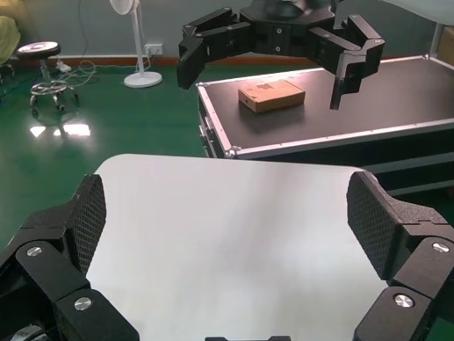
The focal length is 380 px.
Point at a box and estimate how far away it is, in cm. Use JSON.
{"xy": [266, 97], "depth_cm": 163.1}
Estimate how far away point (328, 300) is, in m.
0.526
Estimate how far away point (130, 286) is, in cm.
55.1
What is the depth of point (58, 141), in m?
2.559
